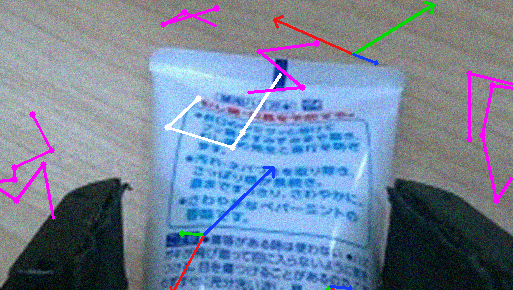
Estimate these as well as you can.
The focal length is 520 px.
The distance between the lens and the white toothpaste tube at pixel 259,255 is 3.8 in.
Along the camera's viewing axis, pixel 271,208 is 4.0 in out.
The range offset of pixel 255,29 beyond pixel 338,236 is 1.6 in.
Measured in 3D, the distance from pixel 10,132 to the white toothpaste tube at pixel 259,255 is 3.0 in.
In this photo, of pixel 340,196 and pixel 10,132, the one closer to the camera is pixel 340,196.
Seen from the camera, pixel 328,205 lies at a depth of 4.1 in.
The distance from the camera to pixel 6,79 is 5.3 in.
